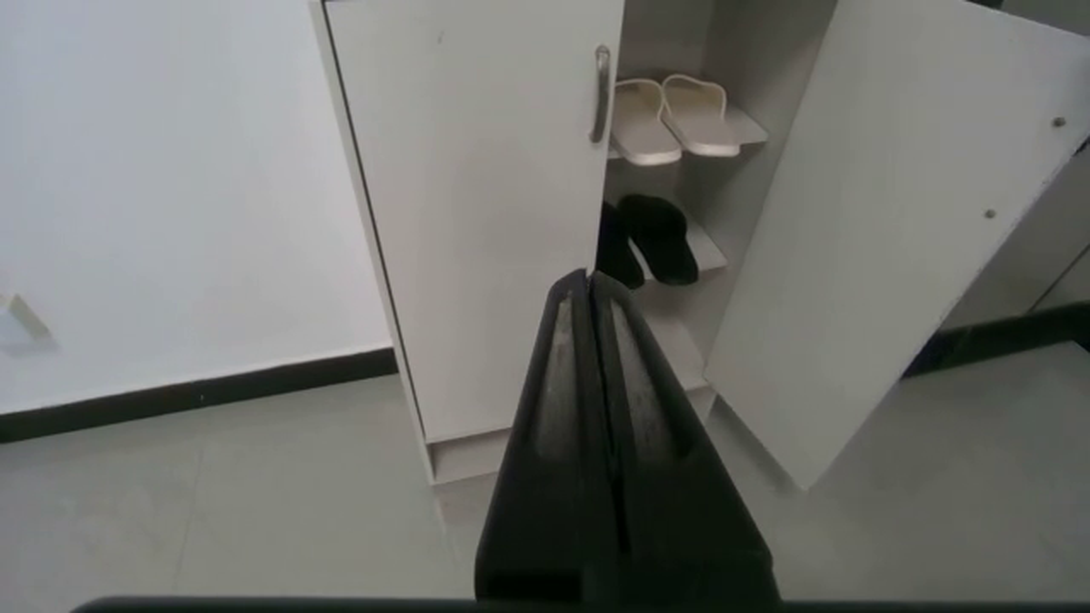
width (the black slipper seen at <653, 218>): 9.5 centimeters
the black slipper seen at <653, 218> or the metal handle in front: The metal handle
